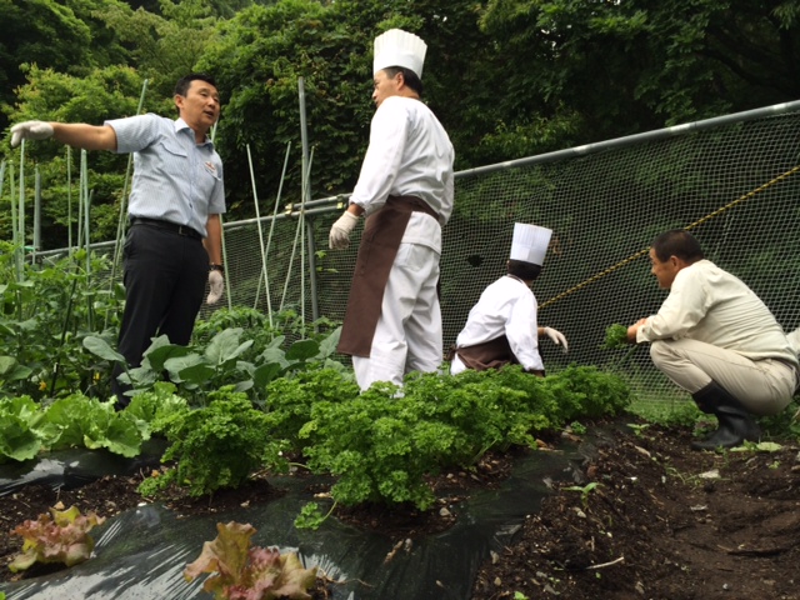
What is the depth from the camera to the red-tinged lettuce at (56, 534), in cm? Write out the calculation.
Edges: (13, 531), (104, 519)
Real size across the view ≈ 23.2 cm
Apparent size = √((104 − 13)² + (531 − 519)²) = 92 px
Focal length ≈ 720 px
Distance = focal length × real size ÷ apparent size = 720 × 23.2 ÷ 92 = 181.6 cm
